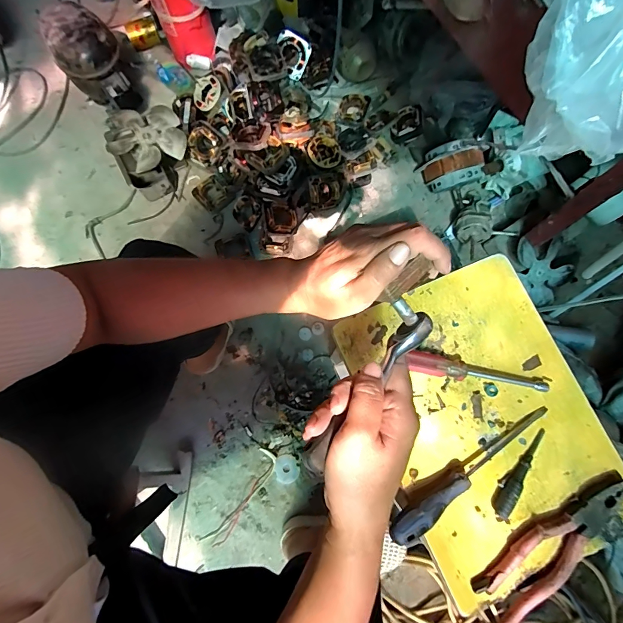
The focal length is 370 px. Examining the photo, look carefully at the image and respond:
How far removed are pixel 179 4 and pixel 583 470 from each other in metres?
1.145

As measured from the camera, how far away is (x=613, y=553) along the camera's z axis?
709mm

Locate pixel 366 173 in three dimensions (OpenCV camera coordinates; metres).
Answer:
(0.135, -0.339, 0.900)

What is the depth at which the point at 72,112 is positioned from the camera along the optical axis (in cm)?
95.4

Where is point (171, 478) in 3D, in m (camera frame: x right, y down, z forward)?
(-0.290, 0.347, 0.760)

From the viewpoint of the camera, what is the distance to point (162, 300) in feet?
1.130

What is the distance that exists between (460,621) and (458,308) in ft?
2.283

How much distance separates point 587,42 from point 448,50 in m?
0.824

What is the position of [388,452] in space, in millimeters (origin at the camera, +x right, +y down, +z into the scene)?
(52, 95, 246)

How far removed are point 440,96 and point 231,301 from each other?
87.6 cm

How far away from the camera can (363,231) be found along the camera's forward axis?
30.2 cm

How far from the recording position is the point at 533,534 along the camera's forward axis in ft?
1.246

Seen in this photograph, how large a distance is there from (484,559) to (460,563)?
0.026 meters

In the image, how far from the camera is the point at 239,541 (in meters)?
0.767

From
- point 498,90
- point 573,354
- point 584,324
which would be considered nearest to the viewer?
point 498,90

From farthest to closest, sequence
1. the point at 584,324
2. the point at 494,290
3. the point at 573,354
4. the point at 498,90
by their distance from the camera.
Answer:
the point at 584,324 > the point at 573,354 > the point at 494,290 > the point at 498,90

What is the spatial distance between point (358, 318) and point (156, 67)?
36.64 inches

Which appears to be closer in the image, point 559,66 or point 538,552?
point 559,66

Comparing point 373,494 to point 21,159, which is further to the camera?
point 21,159

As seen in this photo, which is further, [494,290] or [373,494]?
[494,290]

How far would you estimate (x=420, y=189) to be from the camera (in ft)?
3.083

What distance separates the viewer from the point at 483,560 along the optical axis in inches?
15.05

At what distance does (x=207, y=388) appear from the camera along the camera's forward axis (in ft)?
2.747
